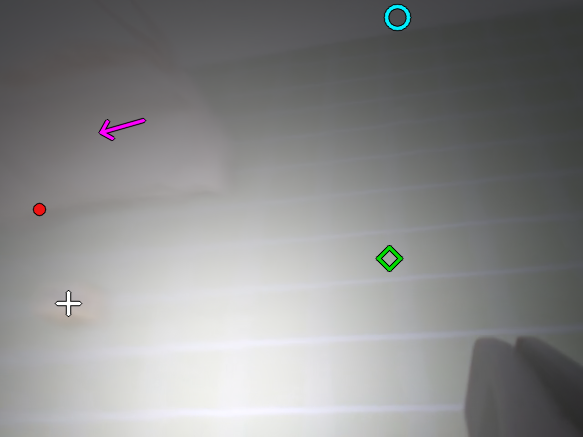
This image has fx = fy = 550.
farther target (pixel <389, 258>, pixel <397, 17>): pixel <397, 17>
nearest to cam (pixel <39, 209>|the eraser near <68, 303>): eraser near <68, 303>
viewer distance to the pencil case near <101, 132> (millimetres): 376
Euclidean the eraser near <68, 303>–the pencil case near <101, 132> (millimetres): 117
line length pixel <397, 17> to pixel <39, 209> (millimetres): 362
